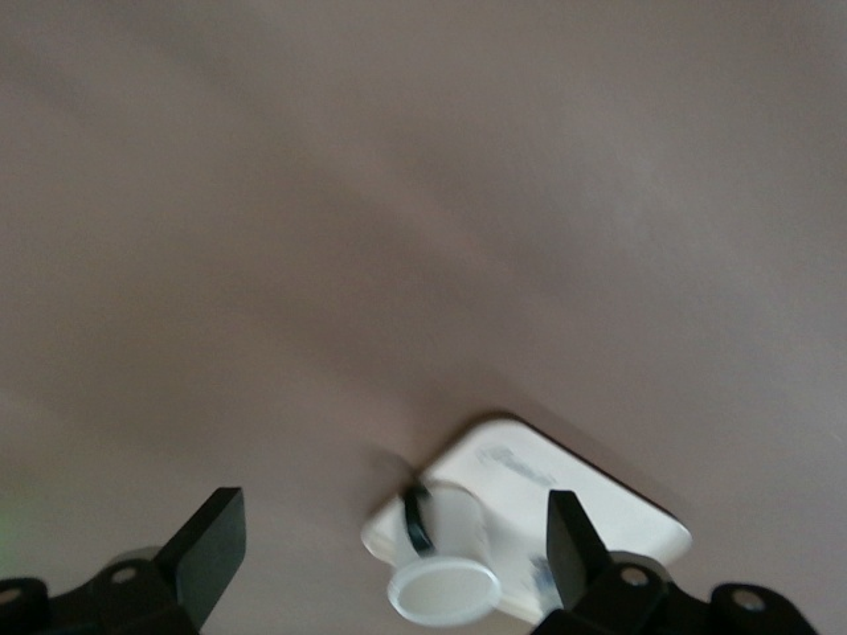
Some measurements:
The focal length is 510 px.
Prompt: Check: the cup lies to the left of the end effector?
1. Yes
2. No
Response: 2

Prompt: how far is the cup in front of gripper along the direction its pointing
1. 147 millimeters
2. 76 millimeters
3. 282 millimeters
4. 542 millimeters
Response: 3

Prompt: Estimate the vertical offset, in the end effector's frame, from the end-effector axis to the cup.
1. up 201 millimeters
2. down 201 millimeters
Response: 2

